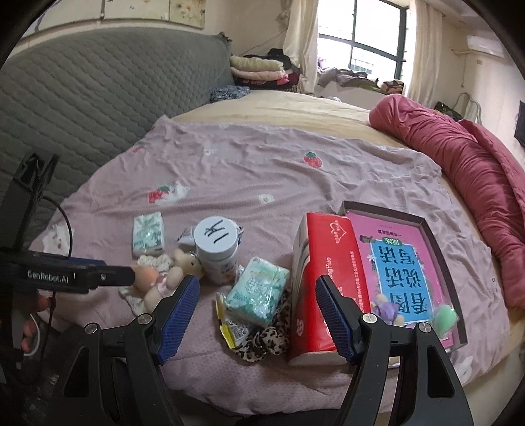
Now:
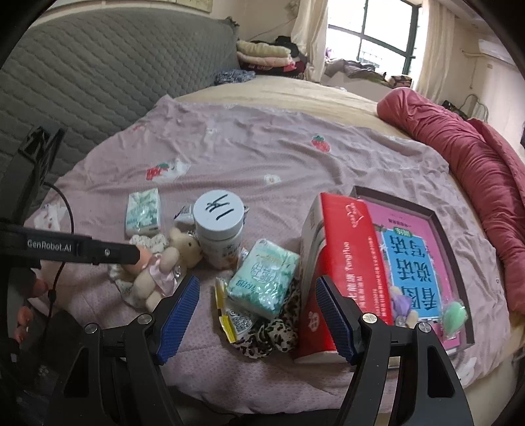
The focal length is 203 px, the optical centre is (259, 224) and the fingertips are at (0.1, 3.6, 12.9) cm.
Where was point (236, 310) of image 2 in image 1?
[234, 320]
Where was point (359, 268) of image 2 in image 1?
[341, 280]
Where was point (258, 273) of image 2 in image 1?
[252, 288]
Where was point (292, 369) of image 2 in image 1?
[287, 371]
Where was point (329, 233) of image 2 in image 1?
[313, 250]
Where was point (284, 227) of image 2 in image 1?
[278, 244]
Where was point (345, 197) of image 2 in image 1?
[330, 215]
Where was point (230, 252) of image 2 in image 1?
[227, 270]
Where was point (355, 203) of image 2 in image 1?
[339, 220]
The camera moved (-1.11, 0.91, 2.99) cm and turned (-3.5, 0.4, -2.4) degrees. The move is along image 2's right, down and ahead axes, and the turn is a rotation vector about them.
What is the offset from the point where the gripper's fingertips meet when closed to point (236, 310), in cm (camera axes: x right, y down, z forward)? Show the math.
Same point in image 1: (234, 320)
Lens distortion: small
With the camera's turn undone = (234, 320) rotated by (3.5, -0.4, 2.4) degrees = (230, 304)
Parallax in x = 230 - 236 = -6 px, too small to triangulate
Estimated depth ~ 19.0 cm
Right of the camera ~ -2.3 cm
Down from the camera ~ 8.7 cm
From the fingertips = (right, down, depth) - fingertips = (-2.3, 8.7, 19.0) - (0.1, 3.6, 12.9) = (-2.4, 5.1, 6.1) cm
Between the fingers? no
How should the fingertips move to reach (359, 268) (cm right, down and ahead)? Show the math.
Same point in image 1: (341, 280)
Lens distortion: too large to triangulate
Estimated depth ~ 16.5 cm
Right of the camera ~ 9.1 cm
Down from the camera ~ 4.1 cm
From the fingertips = (right, down, depth) - fingertips = (9.1, 4.1, 16.5) - (0.1, 3.6, 12.9) = (9.0, 0.5, 3.6) cm
Between the fingers? no
